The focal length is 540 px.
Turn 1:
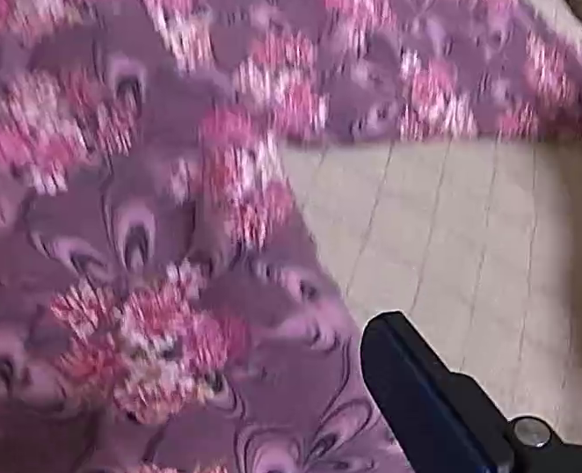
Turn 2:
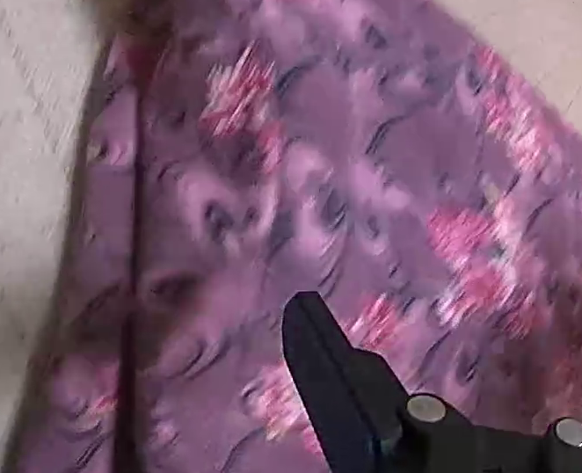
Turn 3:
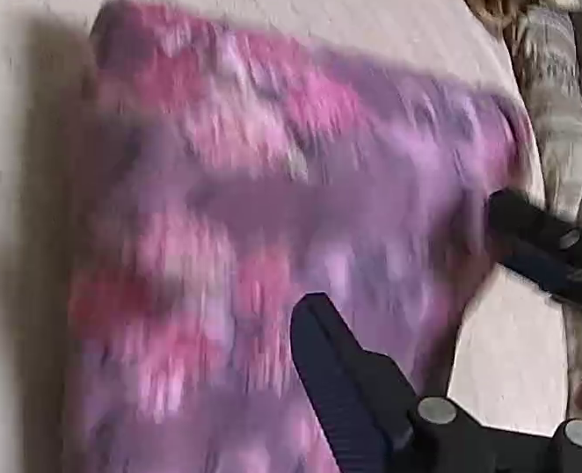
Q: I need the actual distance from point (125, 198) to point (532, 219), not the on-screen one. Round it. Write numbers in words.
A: Six inches.
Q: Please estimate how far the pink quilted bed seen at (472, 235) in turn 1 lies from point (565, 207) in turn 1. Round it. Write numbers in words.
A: Four inches.
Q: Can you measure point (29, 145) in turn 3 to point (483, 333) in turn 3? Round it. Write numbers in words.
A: Fourteen inches.
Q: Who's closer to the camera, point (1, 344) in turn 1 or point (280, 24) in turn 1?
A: Point (1, 344) in turn 1.
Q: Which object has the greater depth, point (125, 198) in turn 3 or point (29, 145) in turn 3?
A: Point (29, 145) in turn 3.
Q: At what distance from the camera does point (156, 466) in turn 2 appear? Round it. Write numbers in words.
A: Five inches.
